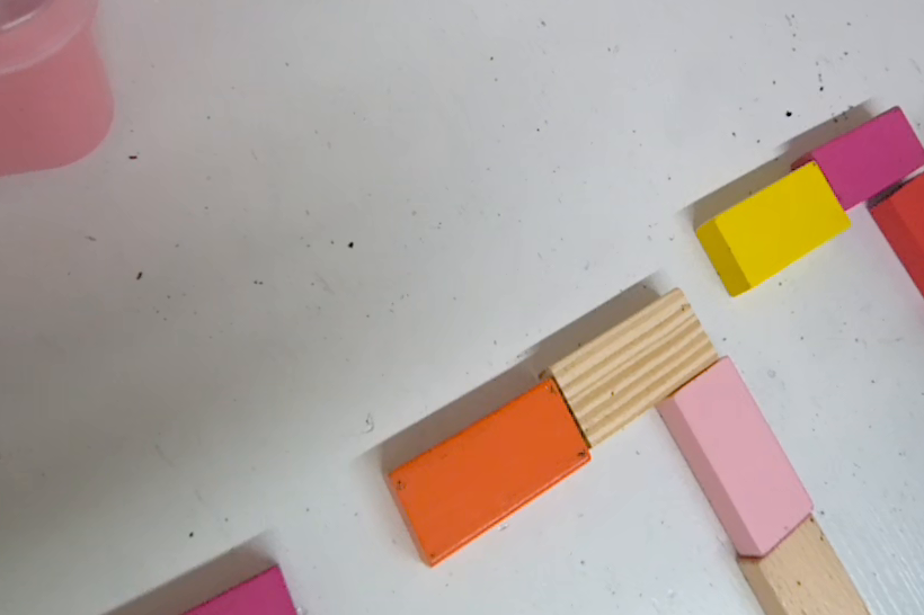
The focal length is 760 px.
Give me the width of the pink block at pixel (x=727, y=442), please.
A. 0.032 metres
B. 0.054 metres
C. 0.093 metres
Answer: A.
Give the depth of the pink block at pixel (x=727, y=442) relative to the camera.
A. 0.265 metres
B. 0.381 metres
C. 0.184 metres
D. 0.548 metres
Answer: A.
